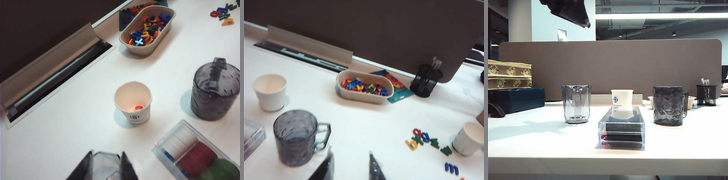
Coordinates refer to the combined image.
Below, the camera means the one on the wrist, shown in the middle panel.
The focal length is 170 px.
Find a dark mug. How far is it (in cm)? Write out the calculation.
Position in the image: (295, 137)
Endpoints: (298, 109), (308, 162)
Span in the image = sqrt((308 - 298)^2 + (162 - 109)^2) = 54 px
Real span ≈ 11.5 cm
Distance = focal length * real span / span in the image = 170 * 11.5 / 54 = 36.2 cm
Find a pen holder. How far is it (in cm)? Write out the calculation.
Position in the image: (426, 80)
Endpoints: (418, 95), (432, 69)
Span in the image = sqrt((432 - 418)^2 + (95 - 69)^2) = 30 px
Real span ≈ 11.3 cm
Distance = focal length * real span / span in the image = 170 * 11.3 / 30 = 64.0 cm
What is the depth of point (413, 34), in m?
0.626
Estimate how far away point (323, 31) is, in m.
0.696
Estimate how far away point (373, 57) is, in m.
0.721
